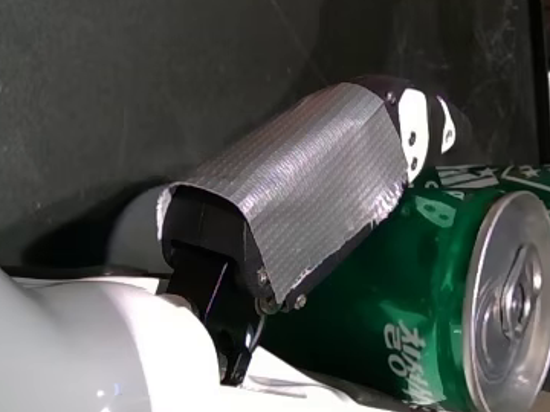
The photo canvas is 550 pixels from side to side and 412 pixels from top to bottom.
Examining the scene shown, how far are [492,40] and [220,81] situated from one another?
256 millimetres

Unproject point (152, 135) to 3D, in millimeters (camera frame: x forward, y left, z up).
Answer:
(211, 41, 24)

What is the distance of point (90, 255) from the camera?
0.194 m

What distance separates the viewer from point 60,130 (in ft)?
0.615

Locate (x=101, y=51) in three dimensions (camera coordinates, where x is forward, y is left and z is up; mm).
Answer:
(197, 54, 49)

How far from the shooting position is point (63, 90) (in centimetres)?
18.8

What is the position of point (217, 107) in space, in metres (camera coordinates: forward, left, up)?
(0.231, 0.021, 0.037)

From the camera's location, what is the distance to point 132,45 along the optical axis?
204mm

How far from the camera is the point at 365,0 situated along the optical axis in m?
0.301

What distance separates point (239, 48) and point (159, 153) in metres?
0.057

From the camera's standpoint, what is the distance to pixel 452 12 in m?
0.367

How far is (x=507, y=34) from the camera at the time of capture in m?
0.426

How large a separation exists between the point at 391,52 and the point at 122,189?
0.178 m

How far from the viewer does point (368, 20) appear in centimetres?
30.2

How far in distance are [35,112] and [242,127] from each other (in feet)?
0.266

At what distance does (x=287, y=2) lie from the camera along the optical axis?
0.851ft
